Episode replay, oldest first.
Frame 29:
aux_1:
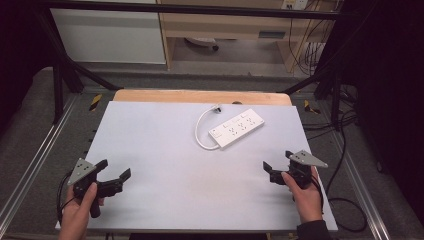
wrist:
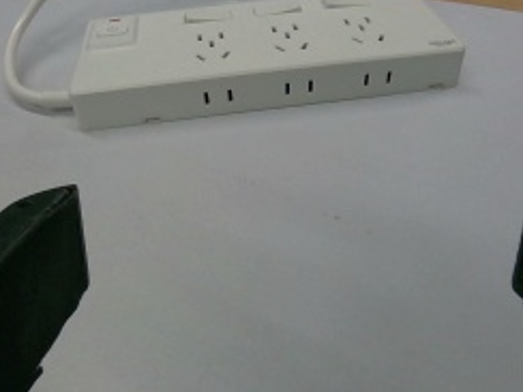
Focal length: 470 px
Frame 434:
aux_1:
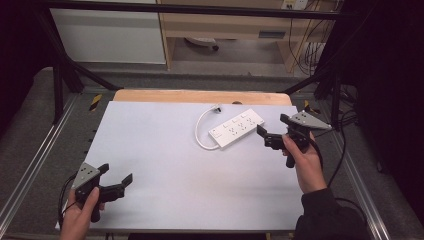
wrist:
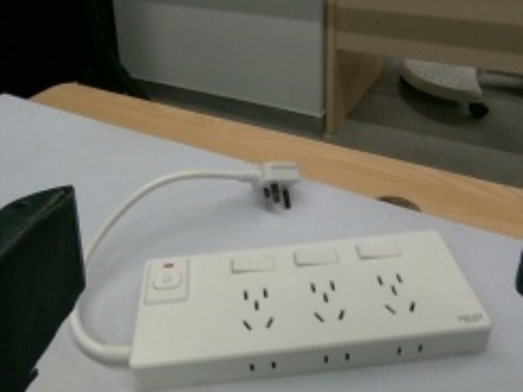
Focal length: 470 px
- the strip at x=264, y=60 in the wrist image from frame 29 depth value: 10 inches.
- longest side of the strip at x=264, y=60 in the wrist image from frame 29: 8 inches.
